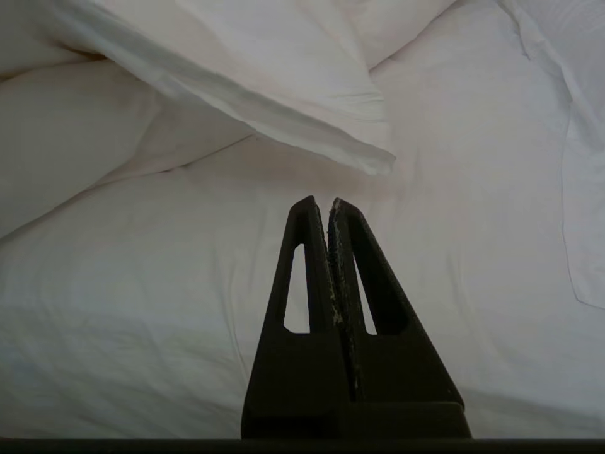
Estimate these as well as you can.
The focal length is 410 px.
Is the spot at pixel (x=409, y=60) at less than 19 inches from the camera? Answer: No
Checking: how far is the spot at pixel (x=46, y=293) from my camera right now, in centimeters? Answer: 35 centimeters, roughly.
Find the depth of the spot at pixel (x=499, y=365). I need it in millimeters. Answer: Depth: 296 millimeters.
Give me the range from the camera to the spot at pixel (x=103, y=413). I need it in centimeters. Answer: Somewhere near 37 centimeters.
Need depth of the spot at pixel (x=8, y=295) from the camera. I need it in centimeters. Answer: The depth is 36 centimeters.
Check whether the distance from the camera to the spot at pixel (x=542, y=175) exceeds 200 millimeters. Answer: Yes
